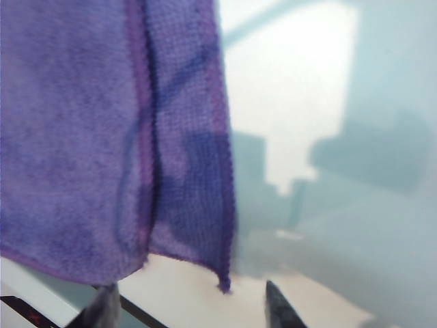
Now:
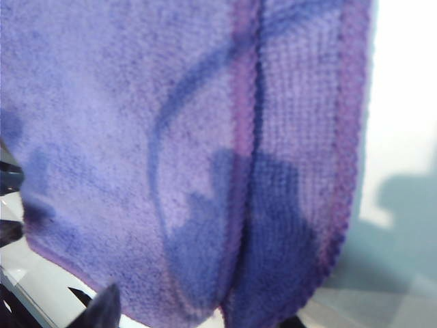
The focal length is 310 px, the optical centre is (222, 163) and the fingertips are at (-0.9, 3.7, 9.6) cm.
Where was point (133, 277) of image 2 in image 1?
[64, 242]
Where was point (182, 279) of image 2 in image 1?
[108, 229]
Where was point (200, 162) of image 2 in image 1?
[113, 120]
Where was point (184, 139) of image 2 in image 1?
[98, 101]
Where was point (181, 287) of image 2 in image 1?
[109, 237]
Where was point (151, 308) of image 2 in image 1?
[83, 264]
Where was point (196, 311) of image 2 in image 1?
[123, 254]
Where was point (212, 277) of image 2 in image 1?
[133, 219]
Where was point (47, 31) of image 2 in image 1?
out of view
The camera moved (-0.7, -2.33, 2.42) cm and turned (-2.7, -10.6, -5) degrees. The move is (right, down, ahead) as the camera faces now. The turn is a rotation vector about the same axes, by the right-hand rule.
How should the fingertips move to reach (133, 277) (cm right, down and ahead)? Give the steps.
In image 1: (64, 242)
Lens distortion: small
Without the rotation = (64, 242) rotated by (2.7, 10.6, 5) degrees = (127, 211)
Shift in y = 211 − 277 = -66 px
Pixels from centre = 211 − 163 = 48 px
Depth = (focal length × move down − pixels from centre × move ahead) / shift = (310 × (-2.33) − 48 × 2.42) / (-66) = (-722.3 − 116.16) / (-66) = -838.46 / (-66) = 12.7 cm
Right of the camera = (x − centre x) × depth / focal length = (133 − 222) × 12.7 / 310 = -3.6 cm
Down from the camera = (y − centre y) × depth / focal length = (277 − 163) × 12.7 / 310 = 4.7 cm
From the fingertips = (right, down, depth) − fingertips = (-3.6, 4.7, 12.7) − (-0.9, 3.7, 9.6) = (-2.7, 1.0, 3.1) cm
If I closed now, would that point be between the fingertips? no
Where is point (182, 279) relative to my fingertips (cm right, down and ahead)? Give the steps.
In image 1: (108, 229)
Lens distortion: small
Without the rotation = (108, 229) rotated by (2.7, 10.6, 5) degrees = (166, 204)
Shift in y = 204 − 279 = -75 px
Pixels from centre = 204 − 163 = 41 px
Depth = (focal length × move down − pixels from centre × move ahead) / shift = (310 × (-2.33) − 41 × 2.42) / (-75) = (-722.3 − 99.22) / (-75) = -821.52 / (-75) = 11.0 cm
Right of the camera = (x − centre x) × depth / focal length = (182 − 222) × 11.0 / 310 = -1.4 cm
Down from the camera = (y − centre y) × depth / focal length = (279 − 163) × 11.0 / 310 = 4.1 cm
From the fingertips = (right, down, depth) − fingertips = (-1.4, 4.1, 11.0) − (-0.9, 3.7, 9.6) = (-0.5, 0.4, 1.4) cm
If I closed now, would that point be between the fingertips? maybe
